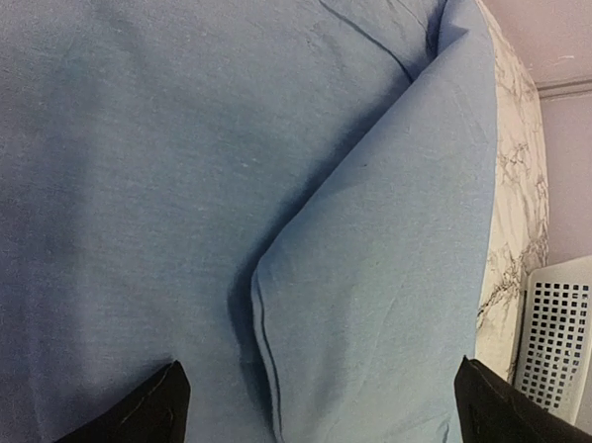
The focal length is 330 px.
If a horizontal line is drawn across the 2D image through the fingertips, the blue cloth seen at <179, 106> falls above it.
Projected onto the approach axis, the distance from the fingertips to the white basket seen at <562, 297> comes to 198 mm.
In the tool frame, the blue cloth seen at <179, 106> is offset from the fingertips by 46 mm left, 77 mm up and 40 mm forward.
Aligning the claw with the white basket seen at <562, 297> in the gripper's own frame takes 304 mm right and 149 mm down.
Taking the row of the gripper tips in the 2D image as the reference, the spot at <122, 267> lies above it.
